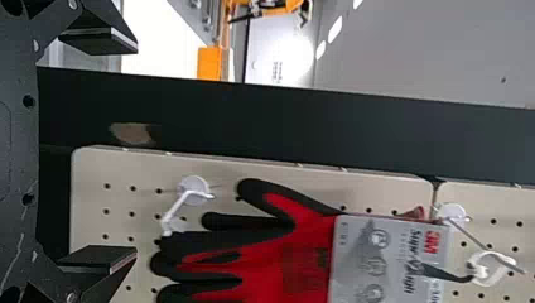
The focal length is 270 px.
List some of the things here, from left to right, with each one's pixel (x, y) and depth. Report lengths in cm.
- beige pegboard: [119, 197]; 30.1 cm
- white plastic hook: [193, 190]; 29.5 cm
- red and black glove: [285, 256]; 21.7 cm
- white plastic hook: [447, 210]; 29.9 cm
- beige pegboard: [504, 217]; 30.3 cm

